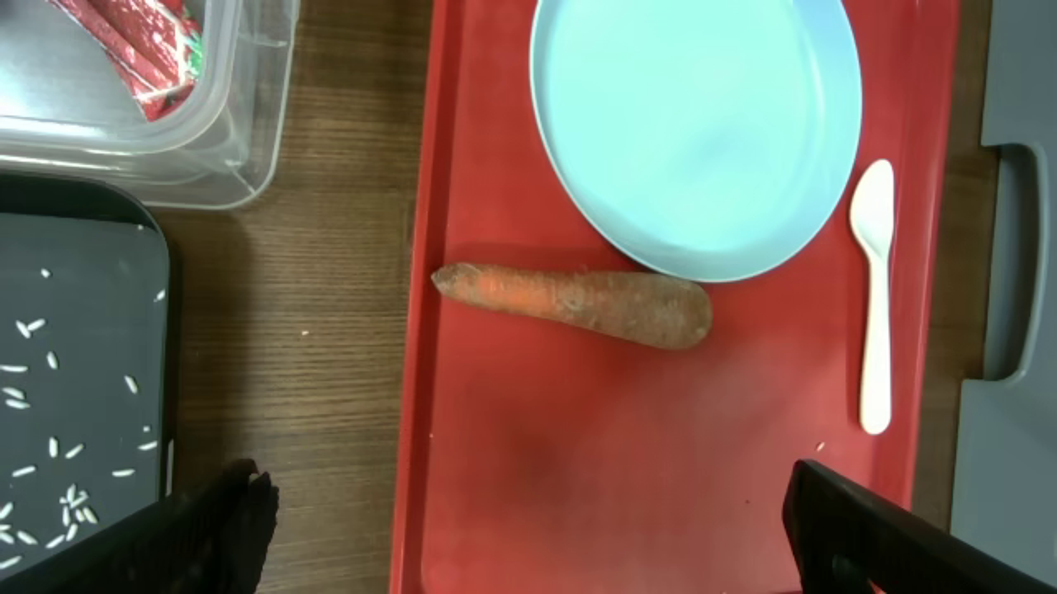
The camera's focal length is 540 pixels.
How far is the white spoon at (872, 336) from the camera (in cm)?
31.6
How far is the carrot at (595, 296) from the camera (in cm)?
24.5
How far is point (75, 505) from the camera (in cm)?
20.0
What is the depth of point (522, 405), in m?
0.255
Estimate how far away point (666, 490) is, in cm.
28.1
